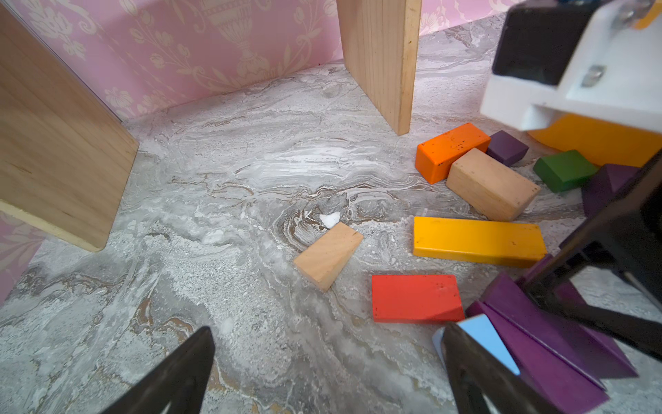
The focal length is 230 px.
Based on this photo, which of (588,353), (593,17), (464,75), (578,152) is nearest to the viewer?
(593,17)

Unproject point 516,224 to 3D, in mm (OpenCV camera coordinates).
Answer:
(146, 16, 180)

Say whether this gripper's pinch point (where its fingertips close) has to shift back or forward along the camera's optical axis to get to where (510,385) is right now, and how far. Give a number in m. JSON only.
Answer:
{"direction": "back", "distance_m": 0.033}

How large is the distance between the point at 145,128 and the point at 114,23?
0.507ft

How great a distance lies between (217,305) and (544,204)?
0.30m

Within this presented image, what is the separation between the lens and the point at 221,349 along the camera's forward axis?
187mm

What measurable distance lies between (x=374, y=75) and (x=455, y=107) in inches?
4.25

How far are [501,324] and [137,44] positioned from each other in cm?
60.1

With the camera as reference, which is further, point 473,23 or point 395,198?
point 473,23

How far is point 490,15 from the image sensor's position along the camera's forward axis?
16.82 inches

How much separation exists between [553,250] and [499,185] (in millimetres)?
60

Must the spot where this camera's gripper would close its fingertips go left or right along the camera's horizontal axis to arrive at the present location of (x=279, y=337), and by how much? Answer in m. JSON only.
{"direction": "left", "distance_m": 0.039}

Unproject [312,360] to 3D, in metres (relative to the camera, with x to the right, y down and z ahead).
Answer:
(-0.011, 0.108, 0.170)

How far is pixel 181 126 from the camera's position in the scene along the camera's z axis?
399 mm

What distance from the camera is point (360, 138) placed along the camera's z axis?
29.4cm

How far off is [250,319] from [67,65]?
0.56m

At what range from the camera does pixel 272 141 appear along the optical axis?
12.84 inches

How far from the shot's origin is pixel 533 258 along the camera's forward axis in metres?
0.17

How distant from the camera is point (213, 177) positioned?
0.31 m

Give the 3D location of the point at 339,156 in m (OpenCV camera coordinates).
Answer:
(0.014, -0.053, 0.283)

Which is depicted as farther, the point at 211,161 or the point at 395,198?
the point at 211,161

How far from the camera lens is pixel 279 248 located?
0.748 ft

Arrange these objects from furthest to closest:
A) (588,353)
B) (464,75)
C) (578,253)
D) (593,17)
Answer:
(464,75) > (588,353) > (578,253) > (593,17)

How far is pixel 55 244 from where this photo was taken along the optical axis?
295 millimetres

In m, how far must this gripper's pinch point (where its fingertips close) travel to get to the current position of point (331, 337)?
0.09

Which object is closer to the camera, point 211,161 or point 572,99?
point 572,99

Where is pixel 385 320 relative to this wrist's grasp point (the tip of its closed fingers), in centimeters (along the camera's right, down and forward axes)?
(4.1, 2.9, 7.3)
